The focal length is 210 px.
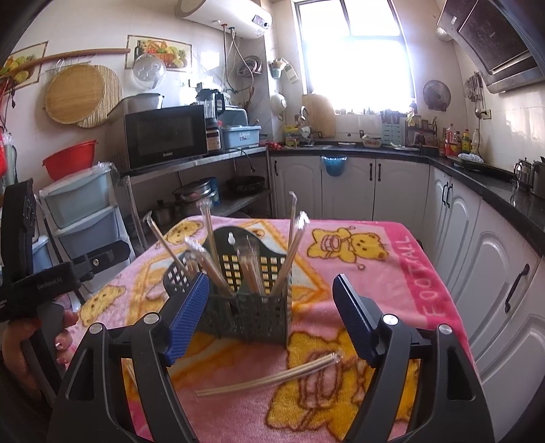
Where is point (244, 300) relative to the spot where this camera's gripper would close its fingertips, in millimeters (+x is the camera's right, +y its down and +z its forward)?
(-33, 57, 117)

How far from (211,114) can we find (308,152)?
2.492 ft

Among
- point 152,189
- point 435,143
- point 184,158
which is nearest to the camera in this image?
point 184,158

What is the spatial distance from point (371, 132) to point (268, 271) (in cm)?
188.9

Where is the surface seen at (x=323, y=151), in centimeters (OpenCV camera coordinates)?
(38.6, -53.2, 143.8)

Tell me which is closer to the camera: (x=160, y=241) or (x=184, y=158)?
(x=160, y=241)

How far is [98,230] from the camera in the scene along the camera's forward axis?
2.130 feet

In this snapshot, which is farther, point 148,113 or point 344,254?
point 148,113

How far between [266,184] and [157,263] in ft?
4.35

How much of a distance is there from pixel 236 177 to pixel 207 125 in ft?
2.35

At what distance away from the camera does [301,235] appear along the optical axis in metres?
0.20

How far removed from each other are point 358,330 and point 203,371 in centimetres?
26.3

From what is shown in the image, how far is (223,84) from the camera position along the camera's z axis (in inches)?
60.70

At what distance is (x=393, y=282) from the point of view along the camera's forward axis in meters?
0.36

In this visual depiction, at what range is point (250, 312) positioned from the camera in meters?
0.26

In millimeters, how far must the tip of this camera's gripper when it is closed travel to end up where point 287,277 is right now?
111

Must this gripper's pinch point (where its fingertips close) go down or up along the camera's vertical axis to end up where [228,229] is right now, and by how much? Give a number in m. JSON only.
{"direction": "up", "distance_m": 0.029}

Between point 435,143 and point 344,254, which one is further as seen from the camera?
point 435,143

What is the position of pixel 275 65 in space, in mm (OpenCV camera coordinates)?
(49, -1557, 1615)

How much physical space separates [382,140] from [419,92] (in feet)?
2.11

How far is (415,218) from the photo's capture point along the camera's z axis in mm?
1275

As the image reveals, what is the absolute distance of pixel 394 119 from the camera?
4.889ft

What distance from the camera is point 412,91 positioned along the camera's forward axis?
4.417 feet

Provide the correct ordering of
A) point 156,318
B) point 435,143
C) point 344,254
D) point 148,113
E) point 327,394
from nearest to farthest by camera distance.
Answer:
point 156,318, point 327,394, point 344,254, point 148,113, point 435,143

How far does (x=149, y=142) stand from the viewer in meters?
0.76

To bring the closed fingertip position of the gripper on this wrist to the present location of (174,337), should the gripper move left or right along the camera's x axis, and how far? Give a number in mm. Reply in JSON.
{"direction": "left", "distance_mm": 41}

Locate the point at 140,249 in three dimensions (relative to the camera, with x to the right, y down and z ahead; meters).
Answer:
(-0.641, 0.124, 0.886)
